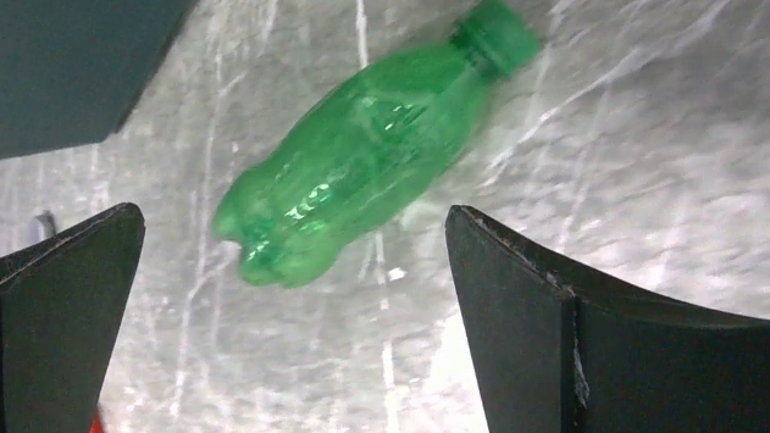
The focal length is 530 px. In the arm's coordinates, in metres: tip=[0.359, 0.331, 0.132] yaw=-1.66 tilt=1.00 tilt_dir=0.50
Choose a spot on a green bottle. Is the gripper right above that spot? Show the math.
Green bottle: pixel (378, 139)
Where the gripper would land: (473, 172)
Error right in the image ≈ -0.017 m
Error up in the image ≈ 0.017 m
Image right, in the arm's axes = (cos(yaw), sin(yaw)) = (cos(-1.66), sin(-1.66)) = (-0.089, -0.996)
Image up, in the arm's axes = (-sin(yaw), cos(yaw)) = (0.996, -0.089)
Move = error right × image right + error up × image up = -0.017 × (-0.089, -0.996) + 0.017 × (0.996, -0.089) = (0.018, 0.015) m
Target = tip + move = (0.359, 0.331) + (0.018, 0.015) = (0.377, 0.346) m
Length of the move = √(0.018² + 0.015²) = 0.023 m
Lined up (within 0.02 m)? 0.023 ≥ 0.02, so no
